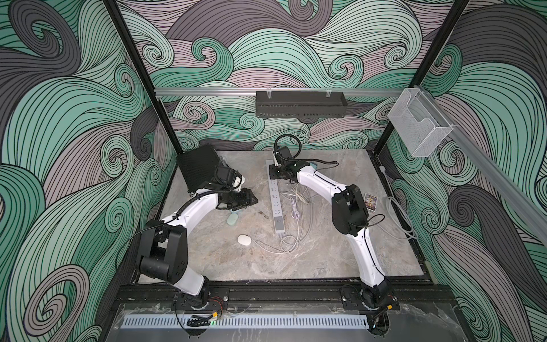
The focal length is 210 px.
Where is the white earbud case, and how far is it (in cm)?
(244, 239), 87.6 cm
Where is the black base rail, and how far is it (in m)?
(385, 298), 0.690 m
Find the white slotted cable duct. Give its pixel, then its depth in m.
(129, 322), 0.707 m
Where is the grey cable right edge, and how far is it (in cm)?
(400, 223), 96.1 cm
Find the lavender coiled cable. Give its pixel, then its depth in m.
(295, 213), 0.955 m
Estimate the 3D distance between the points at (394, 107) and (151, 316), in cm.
128.7
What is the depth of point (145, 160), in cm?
94.0
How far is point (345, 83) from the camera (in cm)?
96.2
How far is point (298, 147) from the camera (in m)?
0.878
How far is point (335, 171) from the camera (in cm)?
113.8
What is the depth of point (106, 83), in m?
0.718
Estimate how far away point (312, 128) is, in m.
1.164
